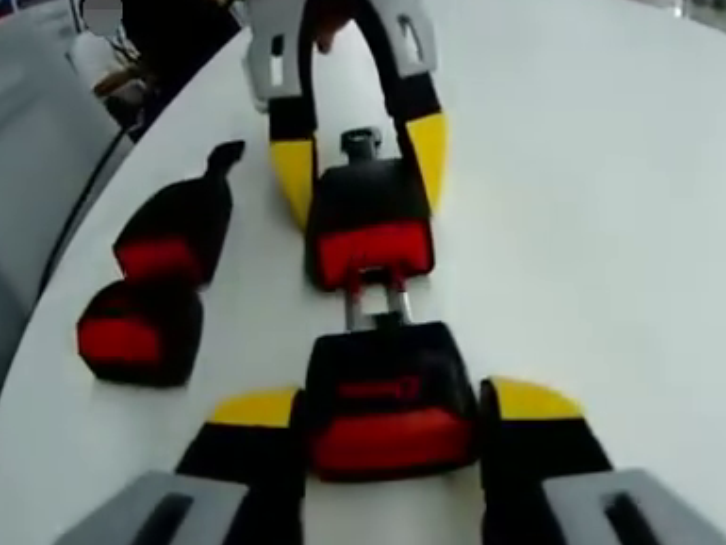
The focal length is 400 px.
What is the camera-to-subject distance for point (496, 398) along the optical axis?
0.320 ft

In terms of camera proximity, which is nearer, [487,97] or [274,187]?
[274,187]

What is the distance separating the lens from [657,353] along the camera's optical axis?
12.4 centimetres

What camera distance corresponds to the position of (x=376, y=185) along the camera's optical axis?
6.97 inches

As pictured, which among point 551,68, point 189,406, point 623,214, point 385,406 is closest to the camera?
point 385,406

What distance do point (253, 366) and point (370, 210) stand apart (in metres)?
0.079

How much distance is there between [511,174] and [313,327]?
0.147 m

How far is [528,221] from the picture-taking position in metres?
0.190

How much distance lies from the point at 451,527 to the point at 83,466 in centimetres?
14.0

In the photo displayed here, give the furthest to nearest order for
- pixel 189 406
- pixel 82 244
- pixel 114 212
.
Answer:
pixel 114 212 → pixel 82 244 → pixel 189 406

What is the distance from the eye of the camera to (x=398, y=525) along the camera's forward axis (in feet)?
0.340

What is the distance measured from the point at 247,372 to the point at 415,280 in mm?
81

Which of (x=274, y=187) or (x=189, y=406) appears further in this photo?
(x=274, y=187)

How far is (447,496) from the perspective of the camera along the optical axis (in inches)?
4.24

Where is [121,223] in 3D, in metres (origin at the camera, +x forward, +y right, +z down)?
(0.241, -0.169, -0.028)

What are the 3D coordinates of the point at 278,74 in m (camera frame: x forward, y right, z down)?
(0.169, -0.041, -0.092)

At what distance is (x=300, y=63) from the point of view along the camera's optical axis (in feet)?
0.556

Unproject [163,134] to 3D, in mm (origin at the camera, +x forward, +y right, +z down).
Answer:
(351, -205, -132)

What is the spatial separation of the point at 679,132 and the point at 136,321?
1.253ft

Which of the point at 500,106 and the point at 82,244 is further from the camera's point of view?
the point at 500,106

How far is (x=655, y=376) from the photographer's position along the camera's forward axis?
118 millimetres

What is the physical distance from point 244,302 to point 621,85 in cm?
39.5

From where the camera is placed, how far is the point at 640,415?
11.0cm
